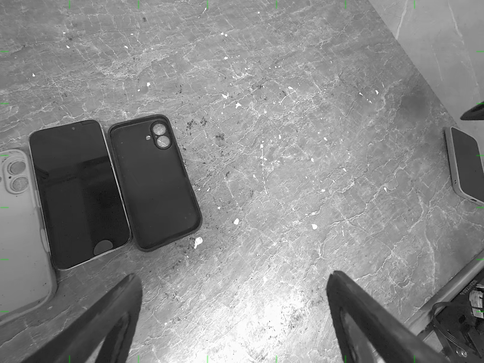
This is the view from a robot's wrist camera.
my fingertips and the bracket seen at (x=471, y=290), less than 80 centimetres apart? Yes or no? yes
